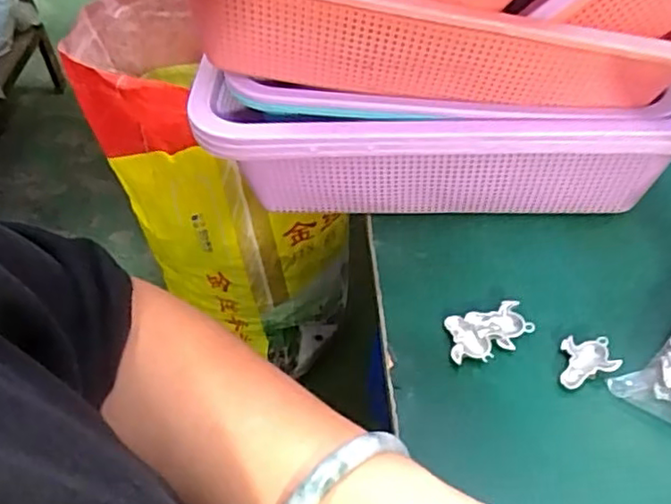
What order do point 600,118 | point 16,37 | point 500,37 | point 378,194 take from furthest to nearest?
point 16,37
point 378,194
point 600,118
point 500,37

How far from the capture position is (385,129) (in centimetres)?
34.2

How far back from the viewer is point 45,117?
176.3cm

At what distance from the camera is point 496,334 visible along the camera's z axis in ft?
1.139

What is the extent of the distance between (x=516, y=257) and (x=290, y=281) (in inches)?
24.00

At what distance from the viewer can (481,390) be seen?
333 mm

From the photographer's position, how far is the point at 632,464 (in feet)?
0.991

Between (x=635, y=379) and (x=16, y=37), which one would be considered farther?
(x=16, y=37)

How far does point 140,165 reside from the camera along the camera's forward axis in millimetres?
835

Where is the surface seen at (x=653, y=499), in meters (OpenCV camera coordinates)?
(0.146, 0.113, 0.291)

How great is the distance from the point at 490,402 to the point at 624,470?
0.225ft

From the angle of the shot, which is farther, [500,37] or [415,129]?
[415,129]

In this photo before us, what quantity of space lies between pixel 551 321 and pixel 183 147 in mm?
588

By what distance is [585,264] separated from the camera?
0.386 metres

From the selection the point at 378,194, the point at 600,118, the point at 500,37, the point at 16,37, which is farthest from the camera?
the point at 16,37

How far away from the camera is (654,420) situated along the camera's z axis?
1.040ft

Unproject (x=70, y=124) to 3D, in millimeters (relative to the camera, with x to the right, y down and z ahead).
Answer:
(-701, -337, 1722)

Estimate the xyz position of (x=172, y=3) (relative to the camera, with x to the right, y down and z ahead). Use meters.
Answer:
(-0.215, -0.329, 0.861)

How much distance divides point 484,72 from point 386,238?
121mm

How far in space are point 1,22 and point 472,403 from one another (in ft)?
5.335

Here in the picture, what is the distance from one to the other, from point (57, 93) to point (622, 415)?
1883 millimetres

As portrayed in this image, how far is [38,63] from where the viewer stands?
1826 mm

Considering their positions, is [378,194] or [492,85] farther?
[378,194]
